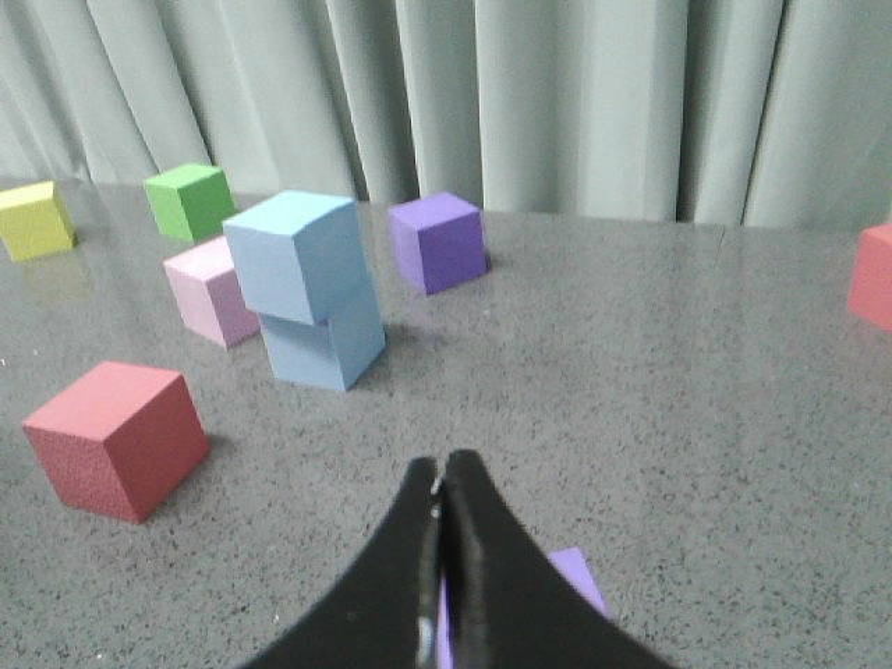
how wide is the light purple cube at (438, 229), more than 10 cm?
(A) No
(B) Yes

A

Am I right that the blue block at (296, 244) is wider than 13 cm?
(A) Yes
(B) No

B

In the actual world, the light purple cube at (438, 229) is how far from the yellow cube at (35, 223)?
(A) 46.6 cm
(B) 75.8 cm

A

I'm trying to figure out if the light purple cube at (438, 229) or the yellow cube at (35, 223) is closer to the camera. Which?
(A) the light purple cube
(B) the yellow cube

A

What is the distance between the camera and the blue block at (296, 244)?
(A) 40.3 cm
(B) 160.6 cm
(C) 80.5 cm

A

